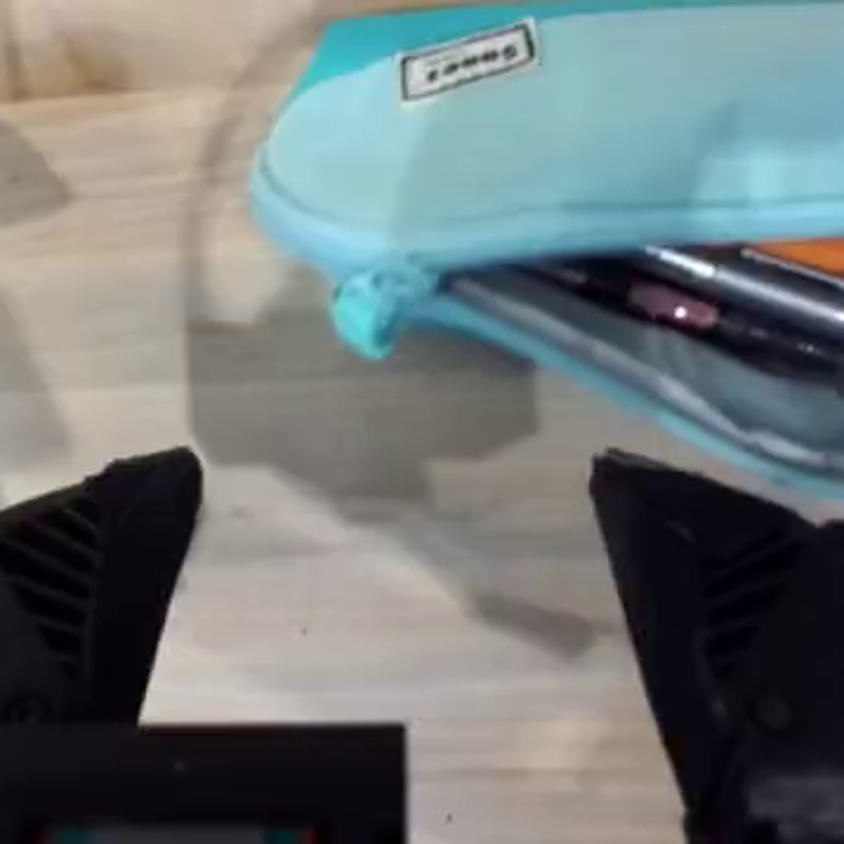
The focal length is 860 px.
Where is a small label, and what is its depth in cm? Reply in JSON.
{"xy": [479, 57], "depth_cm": 20.4}
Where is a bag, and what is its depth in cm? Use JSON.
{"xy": [505, 133], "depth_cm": 19.1}
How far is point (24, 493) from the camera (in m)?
0.306
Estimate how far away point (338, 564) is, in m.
0.303
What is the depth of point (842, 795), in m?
0.101
